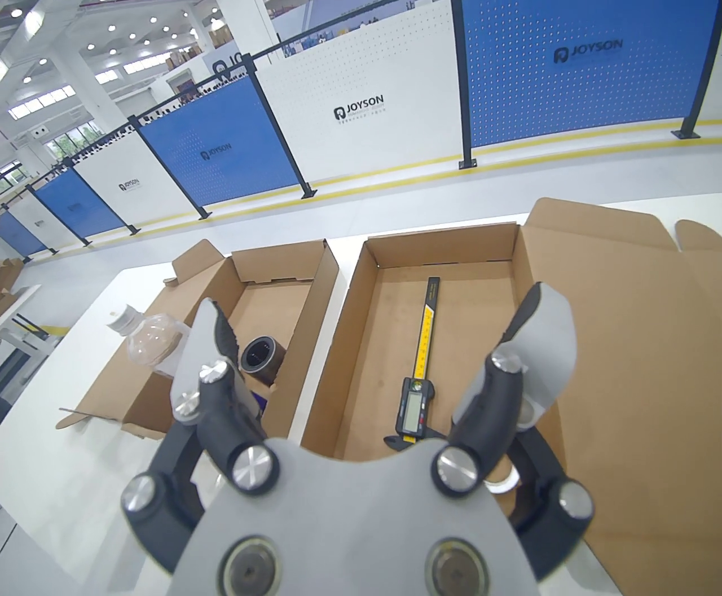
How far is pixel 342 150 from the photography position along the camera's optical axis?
7.681 feet

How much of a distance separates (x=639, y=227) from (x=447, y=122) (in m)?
2.047

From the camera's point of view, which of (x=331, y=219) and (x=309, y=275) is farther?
(x=331, y=219)

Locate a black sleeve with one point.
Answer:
(260, 359)

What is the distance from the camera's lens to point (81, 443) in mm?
412

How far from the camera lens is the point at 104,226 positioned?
12.759ft

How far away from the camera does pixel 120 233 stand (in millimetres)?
4026

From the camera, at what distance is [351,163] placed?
2423 mm

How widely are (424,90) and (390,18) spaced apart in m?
0.473

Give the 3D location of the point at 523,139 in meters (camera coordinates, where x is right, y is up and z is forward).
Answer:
(1.213, 1.095, 1.967)

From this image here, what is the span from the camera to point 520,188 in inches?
68.74

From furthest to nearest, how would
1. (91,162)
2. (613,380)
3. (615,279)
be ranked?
(91,162) → (615,279) → (613,380)

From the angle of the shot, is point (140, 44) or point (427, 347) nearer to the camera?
point (427, 347)

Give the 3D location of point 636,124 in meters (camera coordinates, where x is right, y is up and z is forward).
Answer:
(1.892, 1.113, 1.697)

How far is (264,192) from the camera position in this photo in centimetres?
288.3

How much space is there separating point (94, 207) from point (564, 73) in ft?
18.078

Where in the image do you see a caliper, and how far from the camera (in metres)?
[423,361], 0.323 metres

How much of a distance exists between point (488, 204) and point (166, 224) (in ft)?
12.997

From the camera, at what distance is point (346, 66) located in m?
1.841
